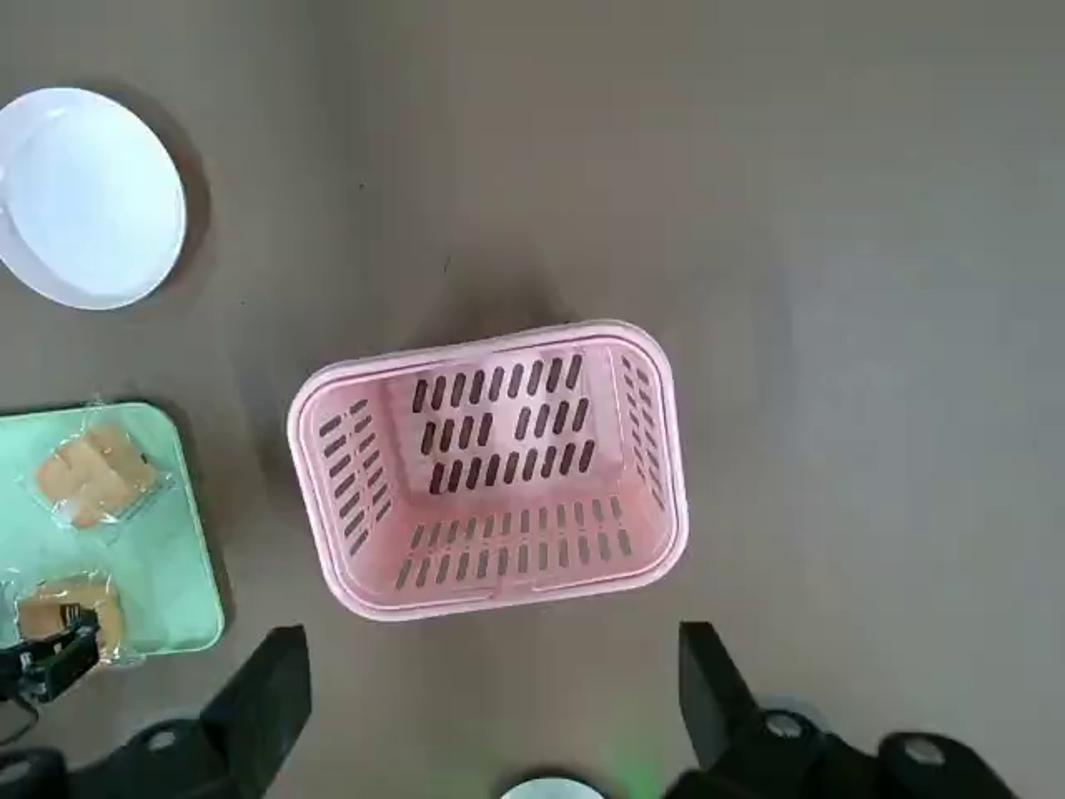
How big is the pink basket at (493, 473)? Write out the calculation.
Real size ~ 27.3 cm
Edge pixels: (307, 502), (677, 444)
Size in pixels = sqrt((677 - 307)**2 + (502 - 444)**2) = 375 px
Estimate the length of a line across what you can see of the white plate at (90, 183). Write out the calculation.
Real size ~ 18.4 cm
Edge pixels: (93, 94), (93, 308)
Size in pixels = 308 - 94 = 214 px
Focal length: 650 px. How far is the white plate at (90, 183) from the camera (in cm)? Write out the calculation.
Distance from the camera = focal length * real size / size in pixels = 650 * 18.4 / 214 = 55.9 cm
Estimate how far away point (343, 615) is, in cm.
66.2
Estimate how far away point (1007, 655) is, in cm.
65.0
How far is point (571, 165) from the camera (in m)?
0.555
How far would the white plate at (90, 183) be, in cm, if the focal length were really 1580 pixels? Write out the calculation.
Distance from the camera = focal length * real size / size in pixels = 1580 * 18.4 / 214 = 135.9 cm
